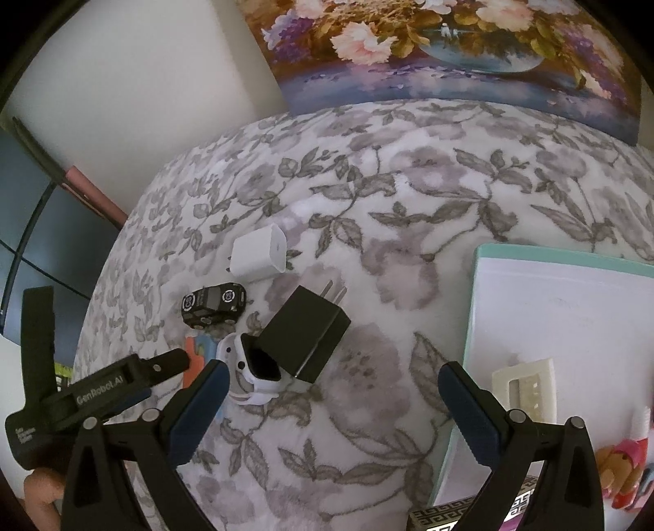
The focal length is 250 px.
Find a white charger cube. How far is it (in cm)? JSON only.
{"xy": [258, 254], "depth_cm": 19.6}
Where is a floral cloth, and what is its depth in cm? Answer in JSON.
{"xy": [388, 196], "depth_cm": 20.2}
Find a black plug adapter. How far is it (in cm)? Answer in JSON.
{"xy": [304, 345], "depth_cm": 14.6}
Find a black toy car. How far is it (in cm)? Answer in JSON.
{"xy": [213, 304], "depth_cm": 19.9}
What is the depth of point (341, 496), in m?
0.121
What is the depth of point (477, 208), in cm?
16.7
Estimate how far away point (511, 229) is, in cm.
14.9
